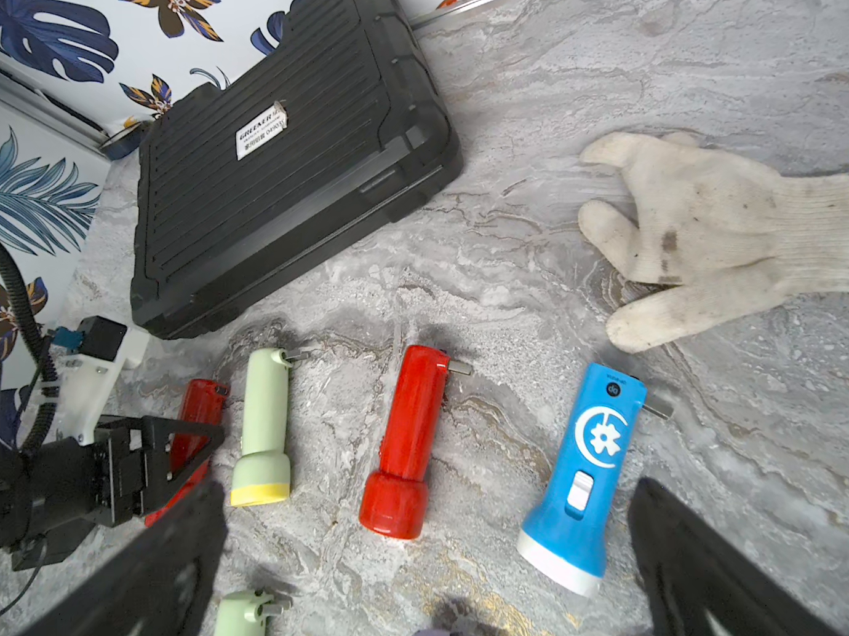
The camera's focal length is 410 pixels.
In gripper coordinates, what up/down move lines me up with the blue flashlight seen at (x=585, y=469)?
12.1 cm down
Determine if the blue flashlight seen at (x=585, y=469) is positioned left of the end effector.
no
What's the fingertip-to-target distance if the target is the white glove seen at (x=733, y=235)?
26.9 cm
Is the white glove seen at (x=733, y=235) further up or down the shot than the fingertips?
up
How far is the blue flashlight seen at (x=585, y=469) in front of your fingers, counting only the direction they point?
10.8 cm
